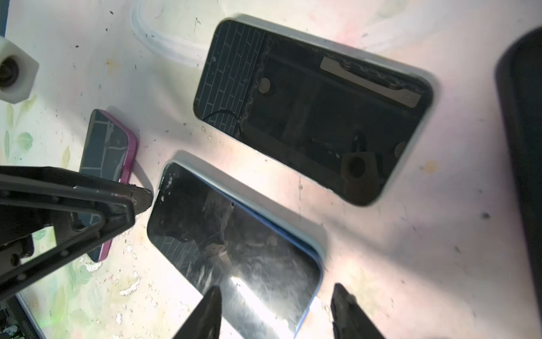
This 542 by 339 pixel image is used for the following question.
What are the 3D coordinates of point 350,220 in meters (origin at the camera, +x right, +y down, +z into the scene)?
(0.050, 0.030, 0.124)

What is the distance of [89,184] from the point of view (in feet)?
0.519

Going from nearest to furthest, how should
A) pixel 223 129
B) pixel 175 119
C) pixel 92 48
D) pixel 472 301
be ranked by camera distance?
pixel 472 301 → pixel 223 129 → pixel 175 119 → pixel 92 48

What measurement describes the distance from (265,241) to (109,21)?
0.266 meters

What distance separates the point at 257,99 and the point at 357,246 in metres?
0.111

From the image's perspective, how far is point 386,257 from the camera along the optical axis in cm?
11.6

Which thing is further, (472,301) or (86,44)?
(86,44)

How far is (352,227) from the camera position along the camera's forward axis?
0.124m

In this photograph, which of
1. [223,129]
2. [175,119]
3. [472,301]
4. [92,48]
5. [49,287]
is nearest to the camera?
[472,301]

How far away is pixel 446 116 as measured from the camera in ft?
0.349

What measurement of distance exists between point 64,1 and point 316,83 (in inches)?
13.10

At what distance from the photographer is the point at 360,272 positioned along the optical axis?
122mm

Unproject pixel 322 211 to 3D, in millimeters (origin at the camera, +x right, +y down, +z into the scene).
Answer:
(34, 26, 131)

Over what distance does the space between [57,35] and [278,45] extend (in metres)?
0.307

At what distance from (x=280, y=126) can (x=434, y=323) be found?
0.137 meters

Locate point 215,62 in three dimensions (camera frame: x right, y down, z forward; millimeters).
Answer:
(-41, -74, 154)

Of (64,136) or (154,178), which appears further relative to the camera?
(64,136)

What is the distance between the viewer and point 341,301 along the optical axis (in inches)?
3.07

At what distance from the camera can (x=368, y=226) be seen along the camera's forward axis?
120 mm

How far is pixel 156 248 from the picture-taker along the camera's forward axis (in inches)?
6.90

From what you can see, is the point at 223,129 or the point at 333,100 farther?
the point at 223,129

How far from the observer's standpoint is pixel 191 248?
15.9cm

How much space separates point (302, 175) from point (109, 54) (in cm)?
24.0
